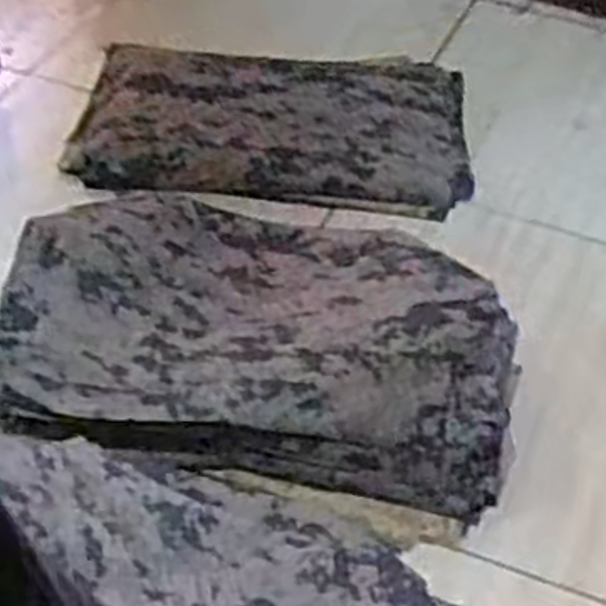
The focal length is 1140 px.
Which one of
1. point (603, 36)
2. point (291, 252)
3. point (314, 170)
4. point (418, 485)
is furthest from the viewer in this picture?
point (603, 36)

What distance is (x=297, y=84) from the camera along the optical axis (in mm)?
1300

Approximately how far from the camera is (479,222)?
1.175 meters

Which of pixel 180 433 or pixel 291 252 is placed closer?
pixel 180 433

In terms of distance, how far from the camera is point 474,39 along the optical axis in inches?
62.73

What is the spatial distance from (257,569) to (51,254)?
1.181ft

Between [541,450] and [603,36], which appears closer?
[541,450]

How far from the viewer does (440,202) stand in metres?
1.194

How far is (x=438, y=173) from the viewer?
4.074 feet

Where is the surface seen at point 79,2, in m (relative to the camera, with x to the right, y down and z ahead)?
(-0.317, -0.429, 1.668)

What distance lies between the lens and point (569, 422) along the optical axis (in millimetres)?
990

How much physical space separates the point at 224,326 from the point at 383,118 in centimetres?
39.7

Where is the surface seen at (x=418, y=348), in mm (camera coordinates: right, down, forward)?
(94, 37, 920)

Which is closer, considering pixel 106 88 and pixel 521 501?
pixel 521 501

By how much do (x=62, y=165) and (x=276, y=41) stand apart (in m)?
0.546

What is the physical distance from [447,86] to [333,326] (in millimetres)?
455

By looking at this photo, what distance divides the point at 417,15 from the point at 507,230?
1.879ft

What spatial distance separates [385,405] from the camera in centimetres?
89.1

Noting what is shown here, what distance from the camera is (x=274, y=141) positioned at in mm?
1241

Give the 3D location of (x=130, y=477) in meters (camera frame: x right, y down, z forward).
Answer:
(-0.129, 0.130, 0.858)

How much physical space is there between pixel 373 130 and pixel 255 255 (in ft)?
0.926

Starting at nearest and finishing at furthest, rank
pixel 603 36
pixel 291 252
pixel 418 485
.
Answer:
pixel 418 485 < pixel 291 252 < pixel 603 36

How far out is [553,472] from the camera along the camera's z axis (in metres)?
0.957
